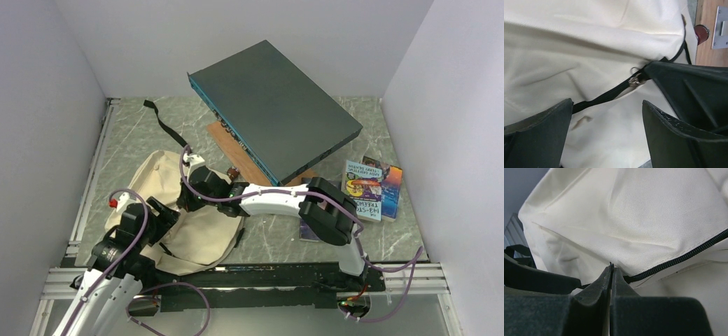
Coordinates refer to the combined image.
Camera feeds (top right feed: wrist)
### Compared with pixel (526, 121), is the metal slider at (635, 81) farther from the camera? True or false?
true

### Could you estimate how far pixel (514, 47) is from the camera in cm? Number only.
10.8

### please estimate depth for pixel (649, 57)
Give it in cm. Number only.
15.3

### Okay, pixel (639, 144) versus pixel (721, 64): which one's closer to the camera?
pixel (639, 144)

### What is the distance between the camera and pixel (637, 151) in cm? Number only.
25.3

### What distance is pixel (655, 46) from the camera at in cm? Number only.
14.9

